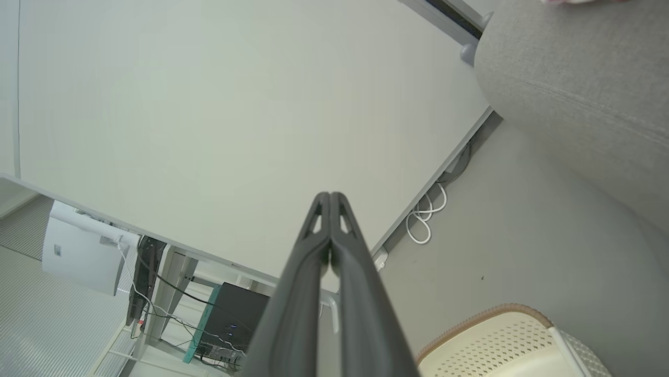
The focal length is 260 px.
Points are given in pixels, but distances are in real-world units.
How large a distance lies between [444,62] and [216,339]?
1.996 meters

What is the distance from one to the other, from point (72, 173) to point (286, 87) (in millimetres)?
721

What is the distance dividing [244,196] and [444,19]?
2.382 ft

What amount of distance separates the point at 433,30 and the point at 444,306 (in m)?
0.683

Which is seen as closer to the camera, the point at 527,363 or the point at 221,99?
the point at 527,363

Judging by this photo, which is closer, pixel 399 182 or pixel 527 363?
pixel 527 363

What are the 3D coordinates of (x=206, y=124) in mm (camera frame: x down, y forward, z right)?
(-168, 697, -345)

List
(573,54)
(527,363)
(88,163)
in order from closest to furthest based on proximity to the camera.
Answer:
(573,54)
(527,363)
(88,163)

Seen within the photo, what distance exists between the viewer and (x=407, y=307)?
771 mm

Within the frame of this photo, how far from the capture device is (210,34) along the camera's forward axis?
589mm

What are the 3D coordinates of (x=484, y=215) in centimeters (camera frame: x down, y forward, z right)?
(7.6, 65.7, 39.5)

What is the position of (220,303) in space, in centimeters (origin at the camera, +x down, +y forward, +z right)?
(93.2, 201.8, -88.5)

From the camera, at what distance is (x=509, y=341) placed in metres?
0.416

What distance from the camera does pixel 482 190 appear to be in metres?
0.697

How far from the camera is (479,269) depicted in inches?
23.94

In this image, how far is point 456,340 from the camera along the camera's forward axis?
17.07 inches

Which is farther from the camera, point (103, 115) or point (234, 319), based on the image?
point (234, 319)

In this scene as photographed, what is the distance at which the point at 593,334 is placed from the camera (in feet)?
1.219

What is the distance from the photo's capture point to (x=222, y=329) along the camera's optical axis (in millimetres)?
1797

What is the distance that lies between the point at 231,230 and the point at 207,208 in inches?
4.38

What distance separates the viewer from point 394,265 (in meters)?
0.916

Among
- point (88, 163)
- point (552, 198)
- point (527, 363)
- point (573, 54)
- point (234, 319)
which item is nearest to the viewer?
point (573, 54)

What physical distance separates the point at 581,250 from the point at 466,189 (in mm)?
335
